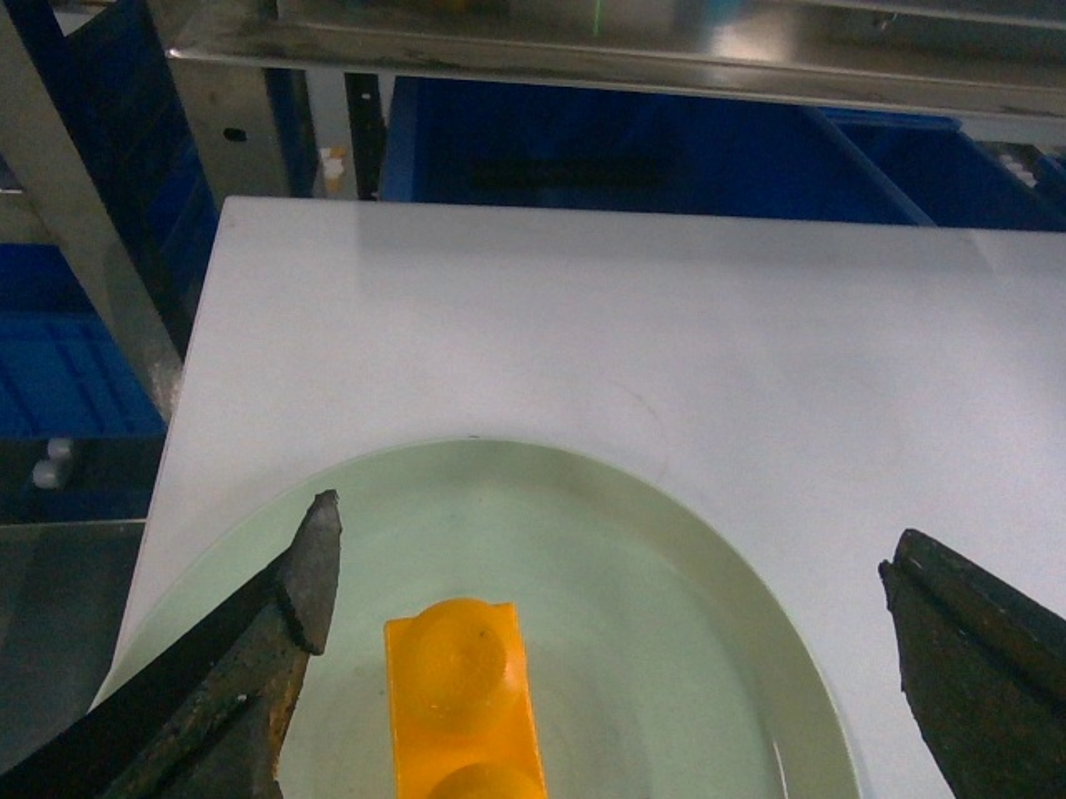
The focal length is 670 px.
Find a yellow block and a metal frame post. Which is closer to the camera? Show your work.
Yellow block: pixel (468, 683), depth ≈ 12.8 cm
Metal frame post: pixel (84, 250), depth ≈ 38.4 cm
Comparison: 12.8 < 38.4
Closer: yellow block
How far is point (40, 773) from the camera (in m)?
0.062
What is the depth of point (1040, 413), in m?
0.281
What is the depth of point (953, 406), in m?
0.275
